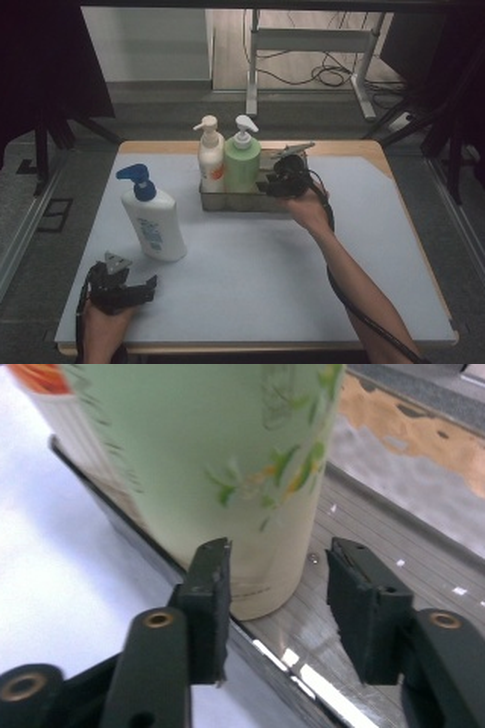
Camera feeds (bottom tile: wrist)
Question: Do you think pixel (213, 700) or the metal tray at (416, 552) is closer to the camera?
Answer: pixel (213, 700)

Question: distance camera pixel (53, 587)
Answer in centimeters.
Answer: 21.7 cm

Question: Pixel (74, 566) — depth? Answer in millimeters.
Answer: 224 mm

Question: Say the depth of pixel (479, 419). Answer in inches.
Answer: 45.6 in

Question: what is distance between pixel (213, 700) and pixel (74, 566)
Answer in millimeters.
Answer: 128 mm

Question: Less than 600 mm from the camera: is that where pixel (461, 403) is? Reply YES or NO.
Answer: NO

